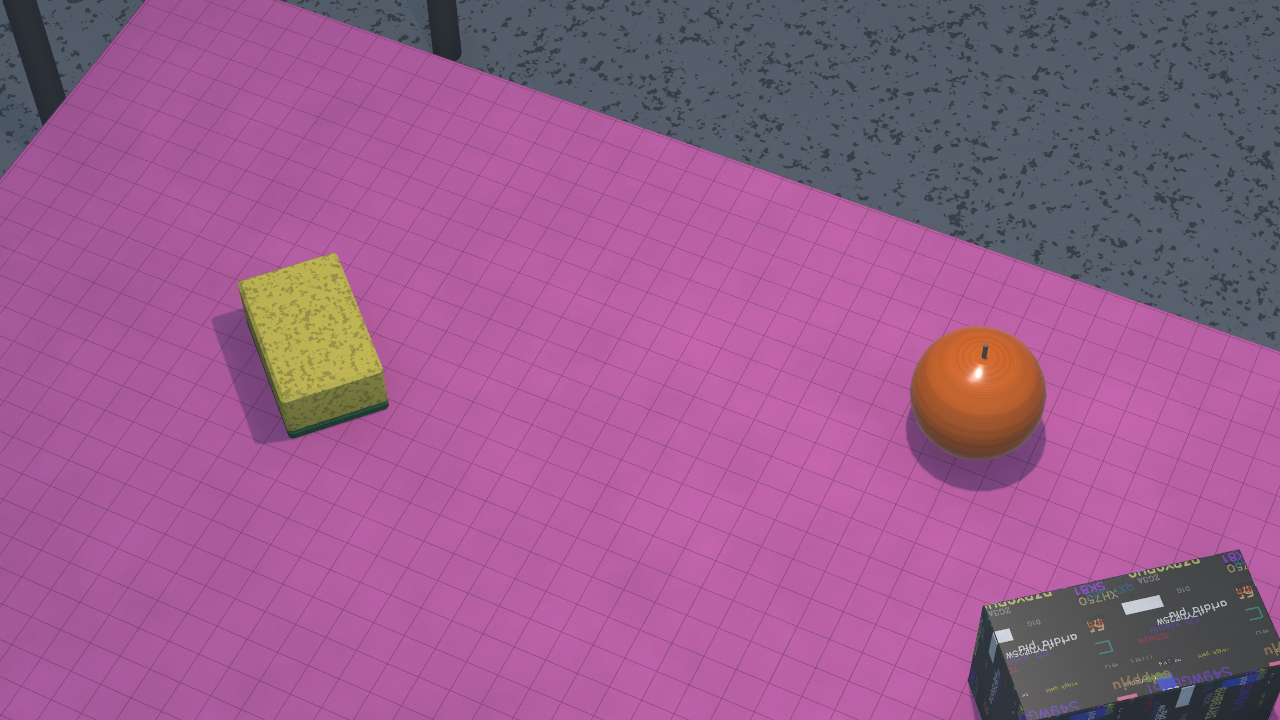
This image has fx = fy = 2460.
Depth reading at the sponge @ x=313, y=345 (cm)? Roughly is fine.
130 cm.
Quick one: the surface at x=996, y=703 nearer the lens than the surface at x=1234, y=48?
Yes.
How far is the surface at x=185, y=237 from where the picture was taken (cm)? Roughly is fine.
139 cm.
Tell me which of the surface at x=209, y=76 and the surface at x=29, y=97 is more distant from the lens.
The surface at x=29, y=97.
